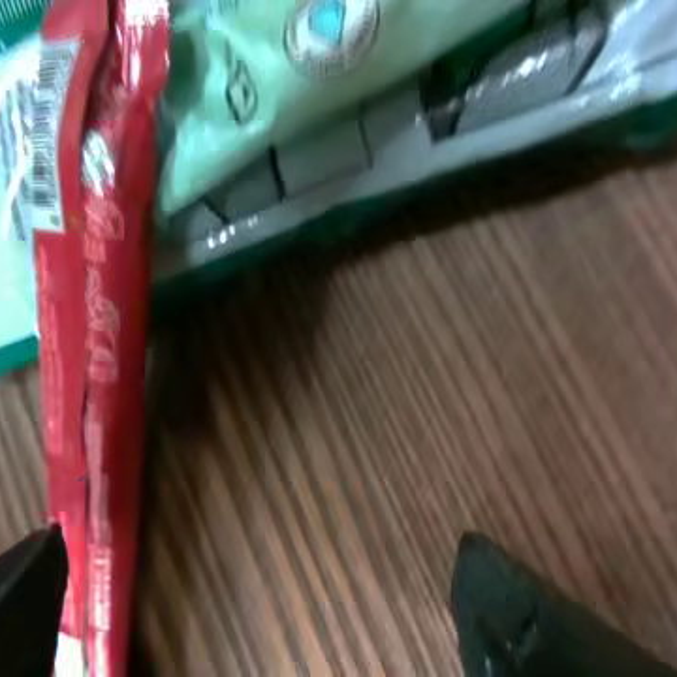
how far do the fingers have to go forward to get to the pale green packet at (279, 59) 0.017 m
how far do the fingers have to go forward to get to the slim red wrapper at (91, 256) 0.025 m
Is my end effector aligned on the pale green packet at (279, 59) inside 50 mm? no
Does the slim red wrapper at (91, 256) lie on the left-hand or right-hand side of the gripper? left
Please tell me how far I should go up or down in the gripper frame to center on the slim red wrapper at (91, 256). up: 0.041 m
